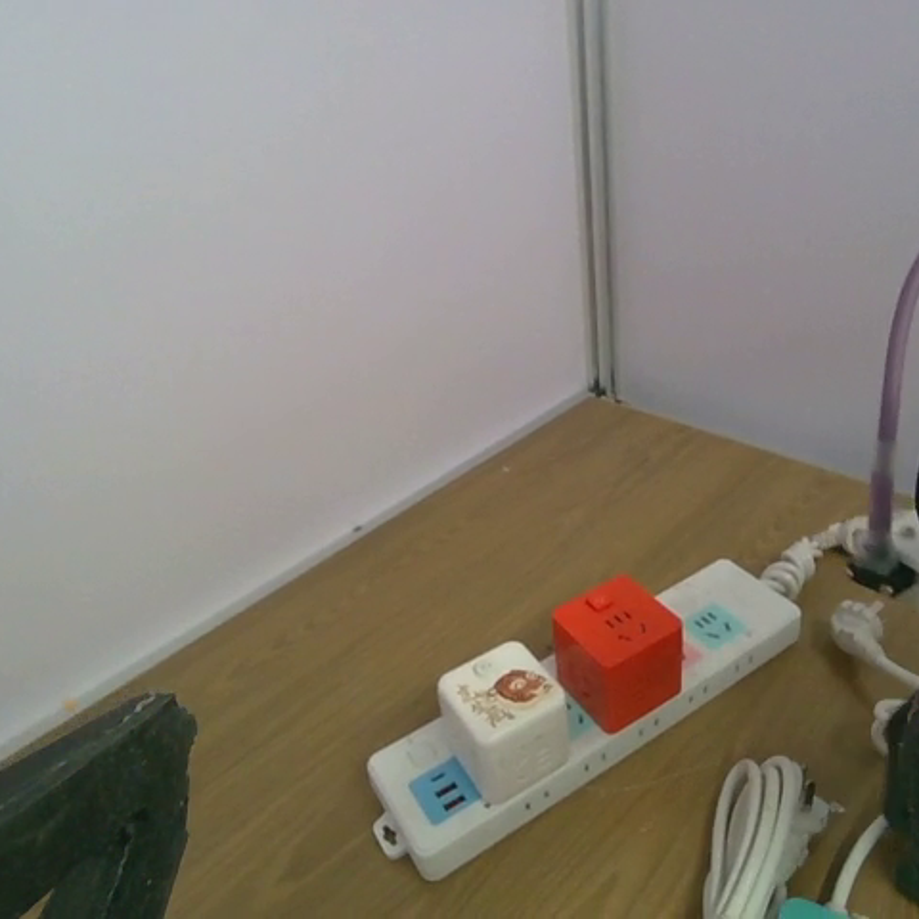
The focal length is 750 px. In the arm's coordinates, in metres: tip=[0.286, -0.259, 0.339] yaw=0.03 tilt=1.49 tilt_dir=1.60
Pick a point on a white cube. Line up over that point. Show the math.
White cube: pixel (504, 707)
Spot straight below the gripper: below the image
Gap right in the image ≈ -0.035 m
Gap up in the image ≈ 0.217 m
Image right, in the arm's axes = (cos(yaw), sin(yaw)) = (cos(0.03), sin(0.03)) = (1.000, 0.030)
Image up, in the arm's axes = (-sin(yaw), cos(yaw)) = (-0.030, 1.000)
Move = gap right × image right + gap up × image up = -0.035 × (1.000, 0.030) + 0.217 × (-0.030, 1.000) = (-0.042, 0.216) m
Target = tip + move = (0.286, -0.259) + (-0.042, 0.216) = (0.244, -0.043) m
Distance to move = √((-0.042)² + 0.216²) = 0.220 m
Lined up before the move (within 0.02 m)? 0.220 ≥ 0.02, so no
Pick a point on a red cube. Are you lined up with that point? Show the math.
Red cube: pixel (619, 642)
Spot straight below the gripper: below the image
Gap right in the image ≈ 0.031 m
Gap up in the image ≈ 0.260 m
Image right, in the arm's axes = (cos(yaw), sin(yaw)) = (cos(0.03), sin(0.03)) = (1.000, 0.030)
Image up, in the arm's axes = (-sin(yaw), cos(yaw)) = (-0.030, 1.000)
Move = gap right × image right + gap up × image up = 0.031 × (1.000, 0.030) + 0.260 × (-0.030, 1.000) = (0.023, 0.261) m
Target = tip + move = (0.286, -0.259) + (0.023, 0.261) = (0.309, 0.002) m
Distance to move = √(0.023² + 0.261²) = 0.262 m
Lined up (within 0.02 m)? 0.262 ≥ 0.02, so no
